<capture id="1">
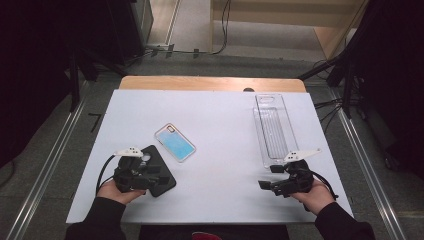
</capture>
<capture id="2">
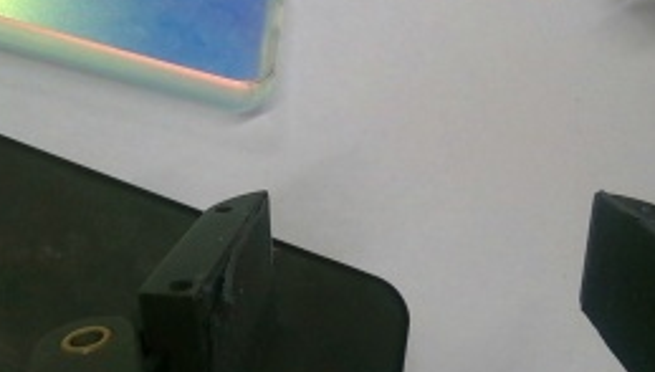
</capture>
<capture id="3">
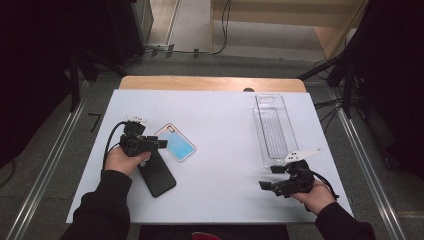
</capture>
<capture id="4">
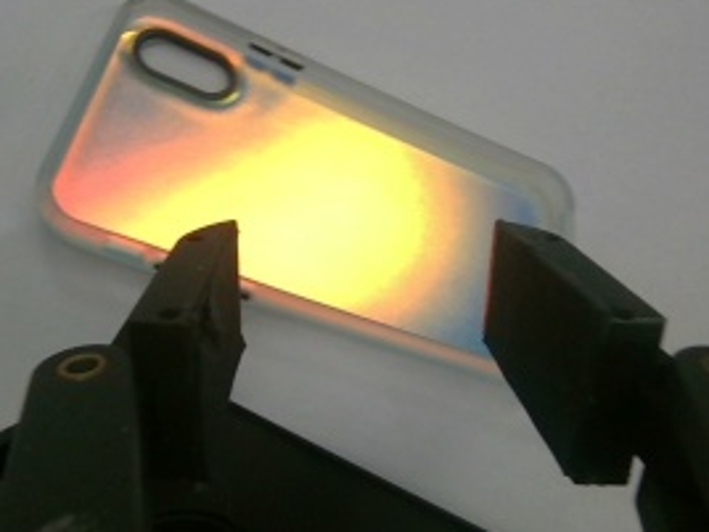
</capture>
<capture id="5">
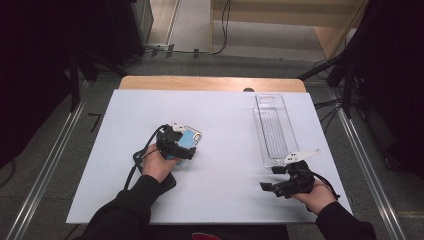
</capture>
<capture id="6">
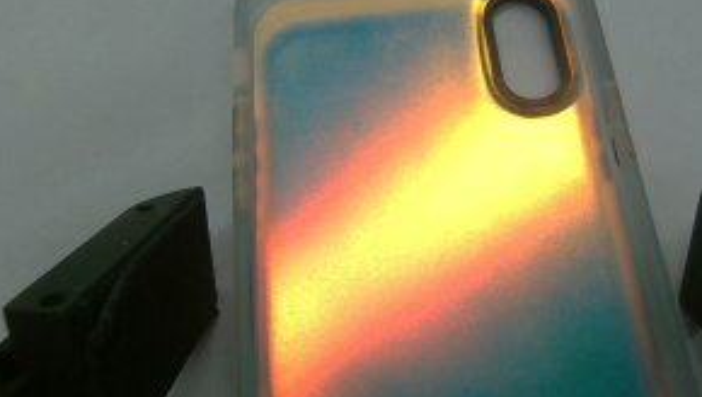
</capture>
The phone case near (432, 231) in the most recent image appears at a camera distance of 10 centimetres.
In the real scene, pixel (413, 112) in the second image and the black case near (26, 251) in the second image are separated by 13 centimetres, point to point.
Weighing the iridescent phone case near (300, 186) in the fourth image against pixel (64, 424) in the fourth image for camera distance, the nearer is pixel (64, 424) in the fourth image.
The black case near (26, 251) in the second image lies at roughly 12 centimetres from the camera.
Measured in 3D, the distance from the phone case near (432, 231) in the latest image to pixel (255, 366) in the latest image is 4 centimetres.
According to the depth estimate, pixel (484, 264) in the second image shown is 18 centimetres from the camera.
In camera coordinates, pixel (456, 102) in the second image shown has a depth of 22 centimetres.
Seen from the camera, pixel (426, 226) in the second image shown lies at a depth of 18 centimetres.
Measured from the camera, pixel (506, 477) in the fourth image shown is 16 centimetres away.
